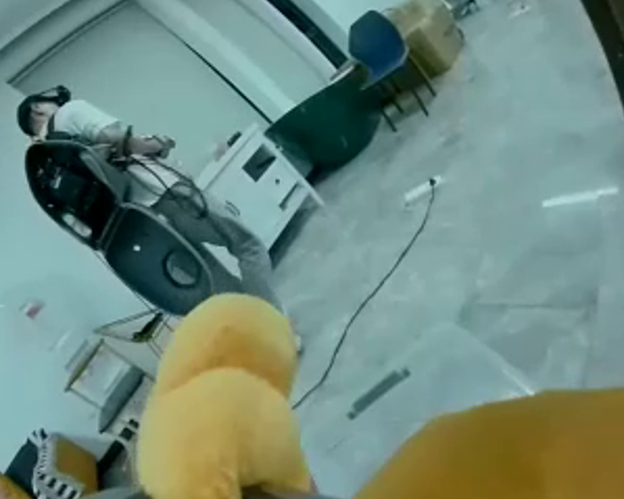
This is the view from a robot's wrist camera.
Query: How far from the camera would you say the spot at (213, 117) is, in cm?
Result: 265.1 centimetres
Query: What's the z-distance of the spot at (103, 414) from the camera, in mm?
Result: 1248 millimetres
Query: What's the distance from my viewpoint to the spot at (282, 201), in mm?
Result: 2263 millimetres
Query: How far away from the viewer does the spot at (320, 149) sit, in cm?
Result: 270.2 centimetres
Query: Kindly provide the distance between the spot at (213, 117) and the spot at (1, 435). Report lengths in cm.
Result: 302.0 centimetres
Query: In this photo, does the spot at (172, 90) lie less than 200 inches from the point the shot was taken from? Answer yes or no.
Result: yes
